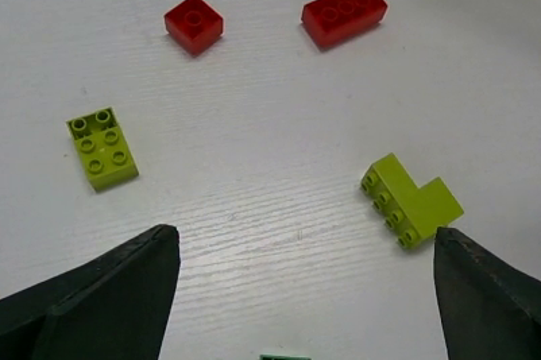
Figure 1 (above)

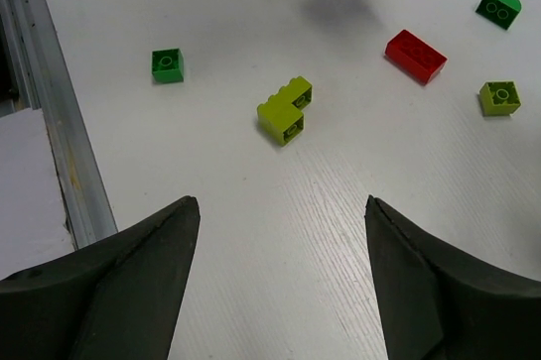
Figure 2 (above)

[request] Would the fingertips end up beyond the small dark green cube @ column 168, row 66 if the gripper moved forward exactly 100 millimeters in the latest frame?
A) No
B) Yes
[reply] A
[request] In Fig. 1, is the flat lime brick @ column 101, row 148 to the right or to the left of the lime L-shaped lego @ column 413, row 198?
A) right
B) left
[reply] B
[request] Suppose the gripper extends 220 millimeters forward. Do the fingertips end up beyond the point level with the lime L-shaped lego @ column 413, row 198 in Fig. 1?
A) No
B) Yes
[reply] B
